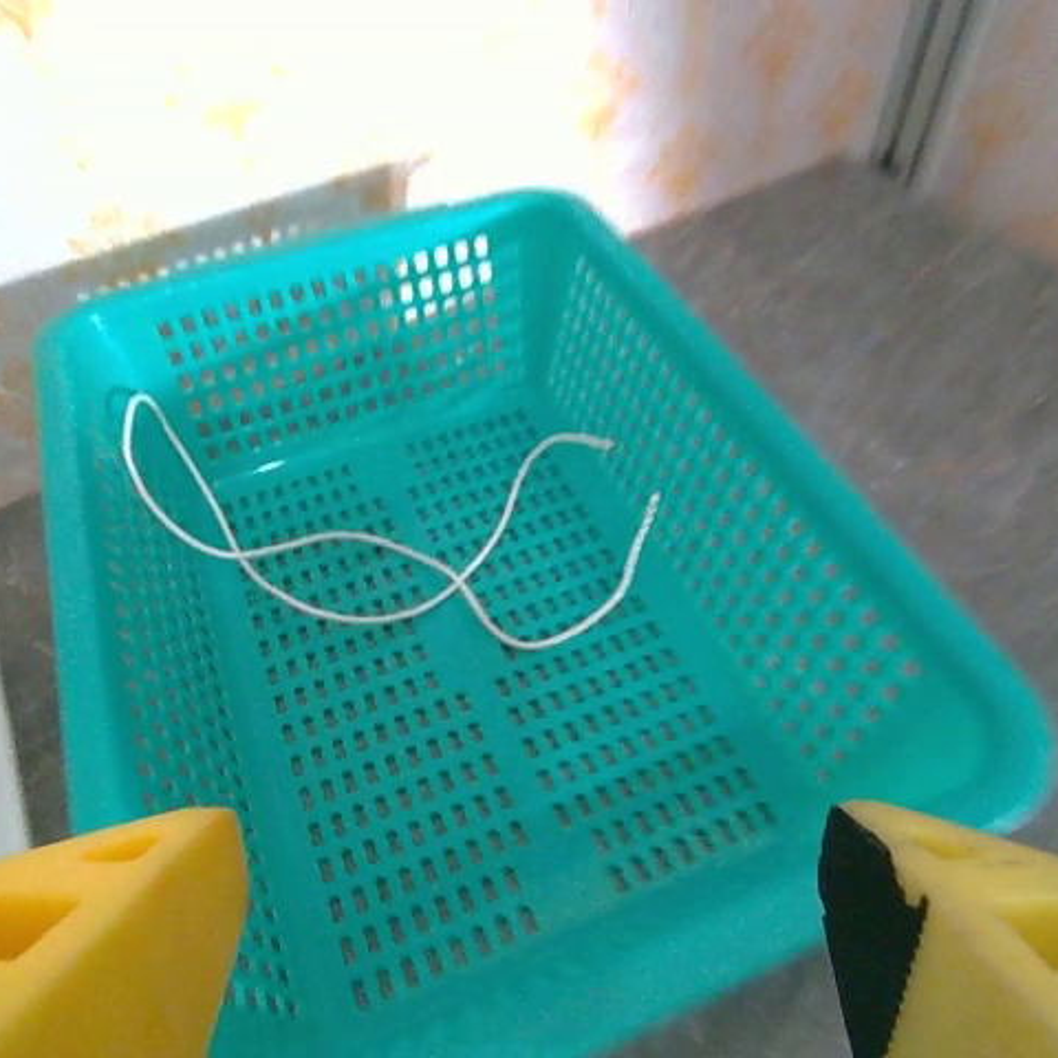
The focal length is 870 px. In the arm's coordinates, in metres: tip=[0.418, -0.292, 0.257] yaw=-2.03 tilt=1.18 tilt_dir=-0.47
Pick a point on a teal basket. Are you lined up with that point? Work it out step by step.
Teal basket: at (981, 706)
Where the gripper would land if it went straight down: below the picture
Gap right in the picture ~ 0.135 m
Gap up in the picture ~ 0.092 m
Picture right, in the arm's axes = (cos(yaw), sin(yaw)) = (cos(-2.03), sin(-2.03)) = (-0.443, -0.896)
Picture up, in the arm's axes = (-sin(yaw), cos(yaw)) = (0.896, -0.443)
Move = gap right * picture right + gap up * picture up = 0.135 * (-0.443, -0.896) + 0.092 * (0.896, -0.443) = (0.023, -0.162) m
New position = tip + move = (0.418, -0.292) + (0.023, -0.162) = (0.441, -0.454) m
Length of the move = sqrt(0.023**2 + (-0.162)**2) = 0.164 m
Lined up (within 0.02 m)? 0.164 >= 0.02, so no
